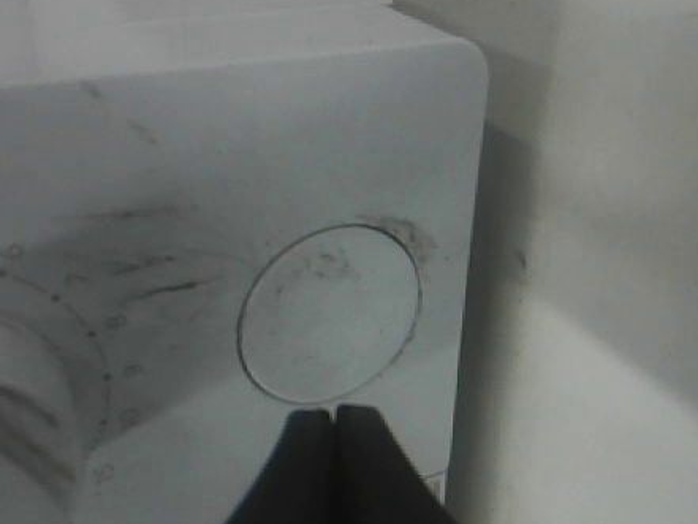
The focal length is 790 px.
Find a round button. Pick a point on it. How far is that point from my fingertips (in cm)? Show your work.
Where the fingertips would meet: at (330, 469), depth ≈ 12.0 cm
Round button: at (330, 314), depth ≈ 13.7 cm
Forward = object depth - fingertip depth = 13.7 - 12.0 = 1.7 cm
Right of the fingertips ≈ 0.0 cm
Down from the fingertips ≈ -2.3 cm
Total distance = sqrt(forward^2 + right^2 + down^2) = sqrt(1.7^2 + 0.0^2 + (-2.3)^2) = 2.9 cm
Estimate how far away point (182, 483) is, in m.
0.138
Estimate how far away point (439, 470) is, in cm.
16.8
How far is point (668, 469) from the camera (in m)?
0.135
